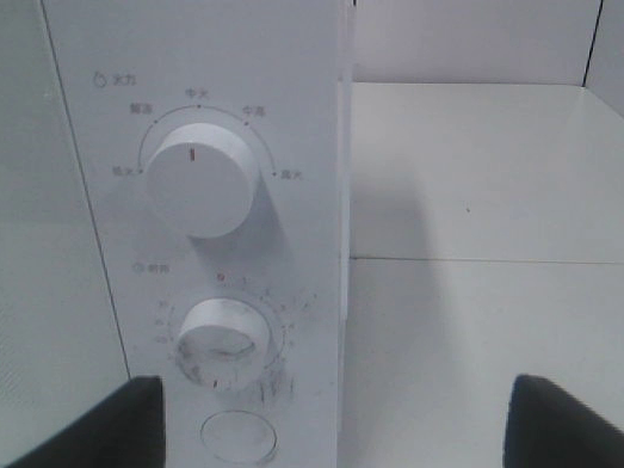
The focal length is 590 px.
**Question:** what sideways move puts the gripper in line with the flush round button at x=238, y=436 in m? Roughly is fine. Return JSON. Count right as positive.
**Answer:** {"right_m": -0.04}

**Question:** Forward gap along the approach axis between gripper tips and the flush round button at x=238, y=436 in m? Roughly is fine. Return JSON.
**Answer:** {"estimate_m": 0.14}

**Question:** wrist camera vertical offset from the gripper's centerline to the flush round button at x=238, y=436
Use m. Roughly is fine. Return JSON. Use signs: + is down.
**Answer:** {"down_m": 0.11}

